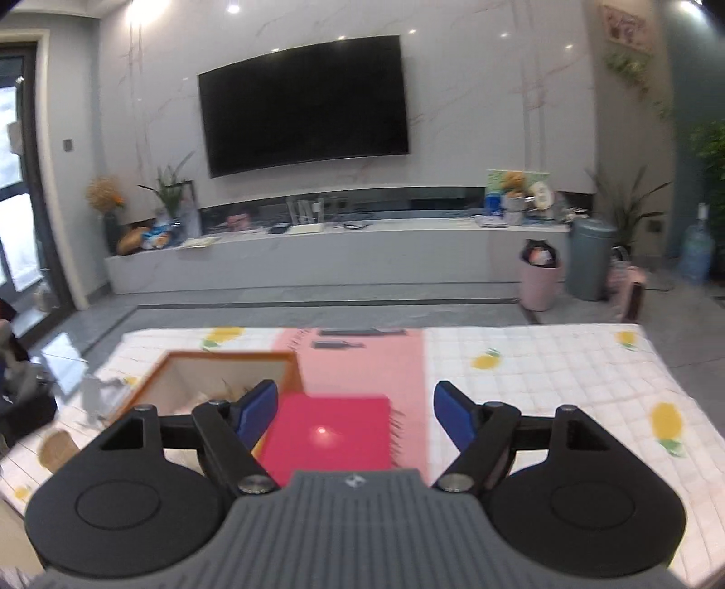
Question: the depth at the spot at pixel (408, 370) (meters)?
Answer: Approximately 0.554m.

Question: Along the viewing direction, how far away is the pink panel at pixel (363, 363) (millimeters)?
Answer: That's 583mm.

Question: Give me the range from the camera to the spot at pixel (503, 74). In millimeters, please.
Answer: Close to 1439mm.

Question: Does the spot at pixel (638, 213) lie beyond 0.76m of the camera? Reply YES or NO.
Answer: YES

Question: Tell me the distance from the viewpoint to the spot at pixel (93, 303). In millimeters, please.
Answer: That's 2093mm.

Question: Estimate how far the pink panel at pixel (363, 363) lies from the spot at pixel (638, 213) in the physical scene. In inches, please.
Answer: Close to 86.5in.

